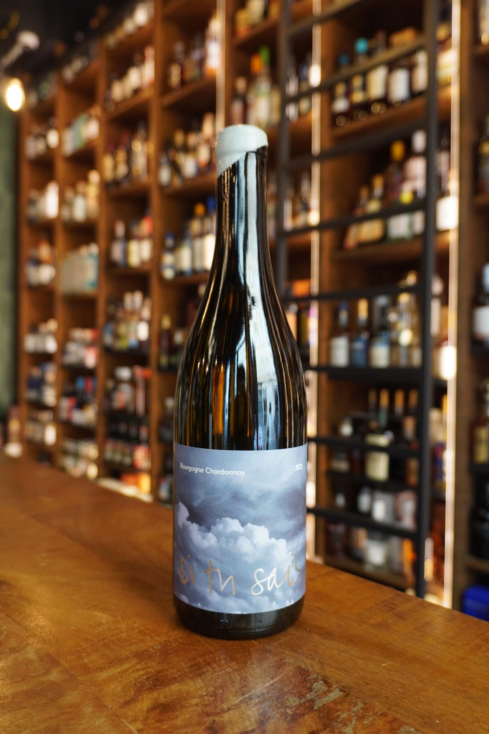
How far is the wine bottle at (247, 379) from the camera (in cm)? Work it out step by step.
Edge pixels: (248, 124), (235, 638)
True span ≈ 32.0 cm
Apparent span = √((248 - 235)² + (638 - 124)²) = 514 px
Focal length ≈ 570 px
Distance from the camera = focal length · true span / apparent span = 570 · 32.0 / 514 = 35.5 cm
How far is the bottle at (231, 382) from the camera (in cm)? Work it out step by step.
Edge pixels: (241, 125), (241, 638)
True span ≈ 31.9 cm
Apparent span = 638 - 125 = 513 px
Distance from the camera = focal length · true span / apparent span = 570 · 31.9 / 513 = 35.4 cm
